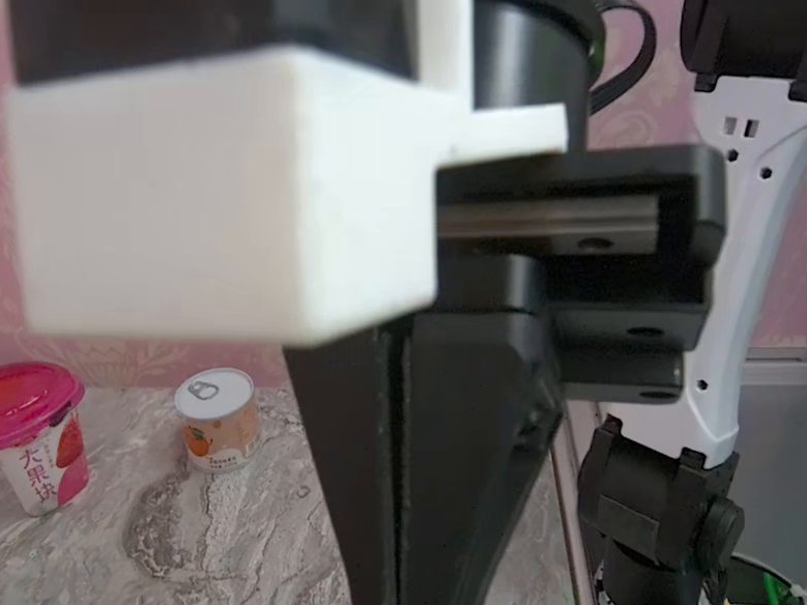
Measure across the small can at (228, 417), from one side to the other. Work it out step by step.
Real size ≈ 6.9 cm
Edges: (182, 428), (257, 411)
Size in the image = √((257 − 182)² + (428 − 411)²) = 77 px
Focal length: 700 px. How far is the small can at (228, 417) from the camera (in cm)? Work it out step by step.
Depth = focal length × real size / size in the image = 700 × 6.9 / 77 = 62.7 cm
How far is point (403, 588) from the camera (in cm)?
12.3
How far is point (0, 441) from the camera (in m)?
0.578
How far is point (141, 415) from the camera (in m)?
0.750
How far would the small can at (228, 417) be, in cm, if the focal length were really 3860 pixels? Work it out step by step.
Depth = focal length × real size / size in the image = 3860 × 6.9 / 77 = 345.9 cm
